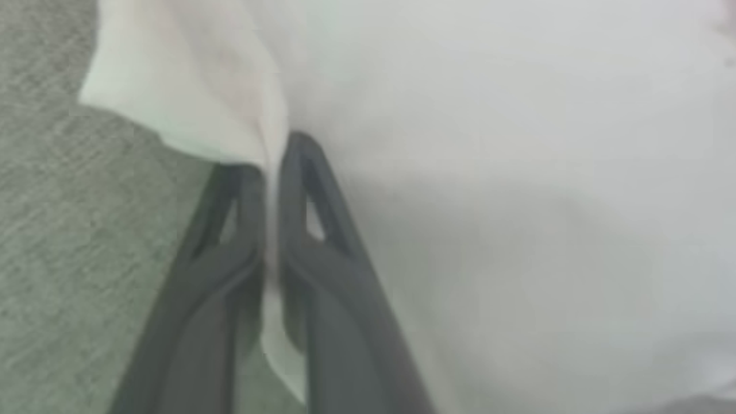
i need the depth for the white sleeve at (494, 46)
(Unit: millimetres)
105 millimeters
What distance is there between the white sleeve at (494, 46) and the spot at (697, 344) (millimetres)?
58 millimeters
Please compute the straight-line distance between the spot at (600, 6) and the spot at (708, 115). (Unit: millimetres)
24 millimeters
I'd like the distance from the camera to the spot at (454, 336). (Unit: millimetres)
111 millimeters
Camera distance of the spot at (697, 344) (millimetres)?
115 millimeters
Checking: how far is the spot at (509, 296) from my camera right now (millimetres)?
111 millimeters
